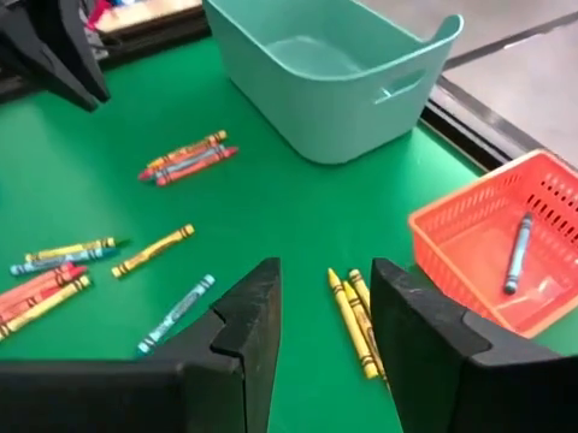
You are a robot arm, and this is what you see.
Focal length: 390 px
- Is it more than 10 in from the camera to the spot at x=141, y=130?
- Yes
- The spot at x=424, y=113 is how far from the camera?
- 44.8 cm, roughly.
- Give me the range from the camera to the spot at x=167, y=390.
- 3.4 cm, roughly.
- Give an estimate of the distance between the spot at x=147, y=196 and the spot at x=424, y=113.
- About 31.9 cm, straight-line.
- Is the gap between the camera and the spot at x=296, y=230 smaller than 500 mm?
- Yes
